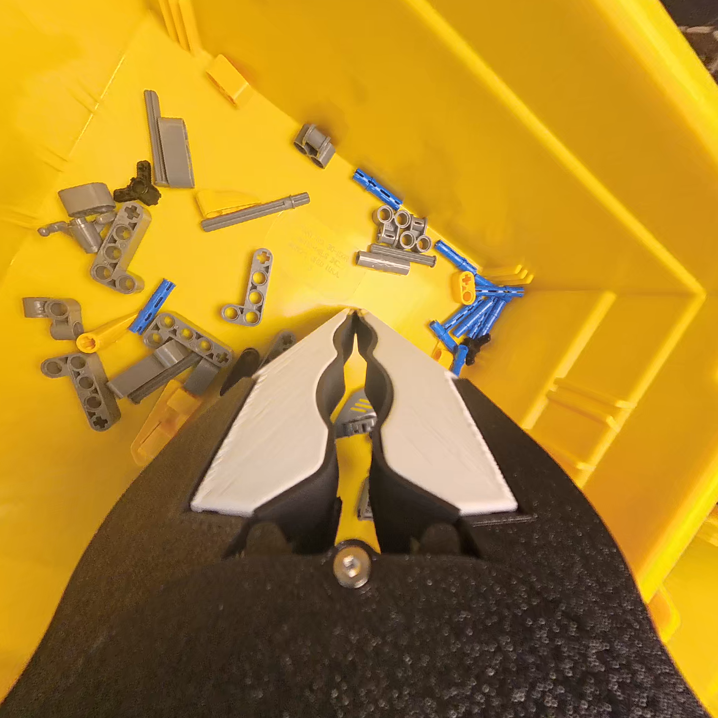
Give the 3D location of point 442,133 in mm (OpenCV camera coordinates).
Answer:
(24, -65, 96)

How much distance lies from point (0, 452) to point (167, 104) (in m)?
0.147

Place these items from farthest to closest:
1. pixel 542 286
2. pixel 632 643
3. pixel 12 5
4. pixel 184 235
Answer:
pixel 542 286 → pixel 184 235 → pixel 12 5 → pixel 632 643

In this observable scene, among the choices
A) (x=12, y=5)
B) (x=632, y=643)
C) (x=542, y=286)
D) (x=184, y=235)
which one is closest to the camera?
(x=632, y=643)

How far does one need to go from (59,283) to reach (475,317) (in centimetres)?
17.1

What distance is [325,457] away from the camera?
0.074 metres

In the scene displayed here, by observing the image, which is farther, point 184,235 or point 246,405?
point 184,235

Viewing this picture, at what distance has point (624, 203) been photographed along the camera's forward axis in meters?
0.088

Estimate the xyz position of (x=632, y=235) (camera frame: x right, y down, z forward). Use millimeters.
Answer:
(76, -35, 95)

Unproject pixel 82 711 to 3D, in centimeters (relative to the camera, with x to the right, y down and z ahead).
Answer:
(-3.1, 4.0, 4.0)

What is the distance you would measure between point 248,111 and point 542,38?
0.106 m

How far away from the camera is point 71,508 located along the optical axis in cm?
14.3

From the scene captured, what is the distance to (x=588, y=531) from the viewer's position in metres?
0.062

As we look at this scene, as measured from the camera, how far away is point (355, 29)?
0.078m

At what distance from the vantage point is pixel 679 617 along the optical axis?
0.762ft

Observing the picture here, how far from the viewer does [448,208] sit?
13.2 centimetres

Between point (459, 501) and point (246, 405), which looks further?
point (246, 405)

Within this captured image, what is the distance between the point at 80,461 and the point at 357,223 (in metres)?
0.152

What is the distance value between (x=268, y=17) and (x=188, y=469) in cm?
11.7

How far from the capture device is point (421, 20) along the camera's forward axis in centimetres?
6.8

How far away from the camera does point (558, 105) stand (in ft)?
0.235

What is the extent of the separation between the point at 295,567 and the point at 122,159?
0.477 feet
